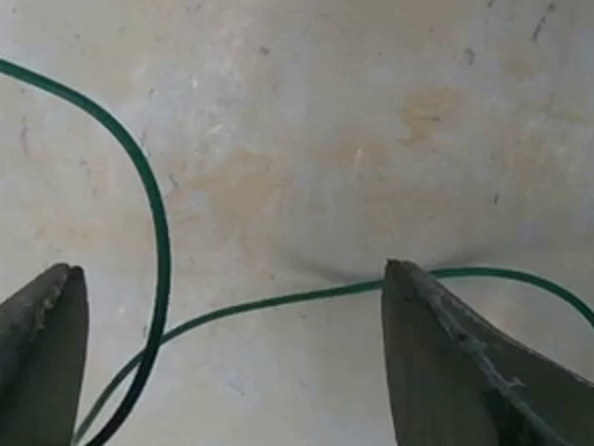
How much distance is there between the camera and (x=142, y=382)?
0.737 feet

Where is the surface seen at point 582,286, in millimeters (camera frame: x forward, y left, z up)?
(181, -57, -13)

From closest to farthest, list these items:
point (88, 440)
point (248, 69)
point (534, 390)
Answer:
point (534, 390), point (248, 69), point (88, 440)

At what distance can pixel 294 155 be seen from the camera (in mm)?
203

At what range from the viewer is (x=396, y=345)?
0.143 metres

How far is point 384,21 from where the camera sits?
0.631 feet

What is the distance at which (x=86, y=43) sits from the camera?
0.224m

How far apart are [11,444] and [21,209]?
5.71 inches

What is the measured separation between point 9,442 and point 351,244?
11.1 centimetres

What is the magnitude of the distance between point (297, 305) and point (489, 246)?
4.7cm

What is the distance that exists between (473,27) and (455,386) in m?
0.103

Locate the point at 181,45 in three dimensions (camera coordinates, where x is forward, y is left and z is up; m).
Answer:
(0.213, 0.029, 0.044)

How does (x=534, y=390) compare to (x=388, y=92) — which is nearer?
(x=534, y=390)

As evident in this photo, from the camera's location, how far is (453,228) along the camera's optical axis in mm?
190

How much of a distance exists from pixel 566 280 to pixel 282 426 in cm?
7.4

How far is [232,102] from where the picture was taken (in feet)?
0.685

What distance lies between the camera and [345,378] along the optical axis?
20.2 centimetres

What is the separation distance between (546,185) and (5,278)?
0.146 meters

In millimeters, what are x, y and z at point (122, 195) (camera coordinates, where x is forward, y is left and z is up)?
(223, 45, 7)

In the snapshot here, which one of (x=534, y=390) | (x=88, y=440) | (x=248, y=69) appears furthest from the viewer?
(x=88, y=440)

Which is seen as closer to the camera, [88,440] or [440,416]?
[440,416]

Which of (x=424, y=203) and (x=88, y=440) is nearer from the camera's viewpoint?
(x=424, y=203)

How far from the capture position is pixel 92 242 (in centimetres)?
22.8
